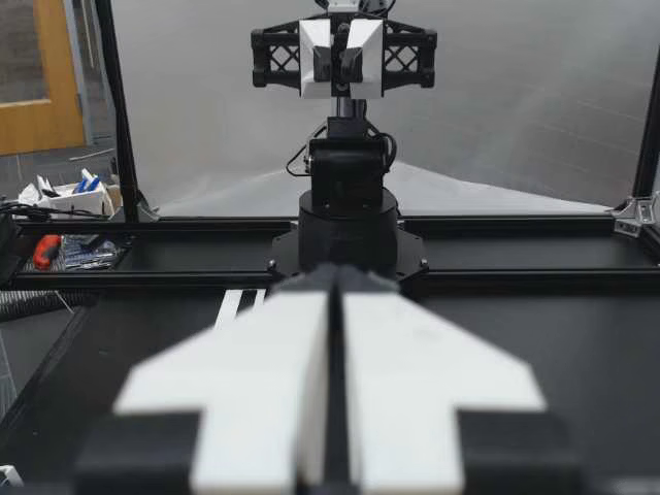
### Of the two, the spot at column 170, row 278 and the spot at column 64, row 465, which one is farther back?
The spot at column 170, row 278.

### Check whether the distance from the camera to the spot at column 550, row 275 exceeds 18 inches.
Yes.

### Give an estimate of the distance between the spot at column 550, row 275 and the spot at column 64, row 465. Don't use digits.
Twenty-two inches.

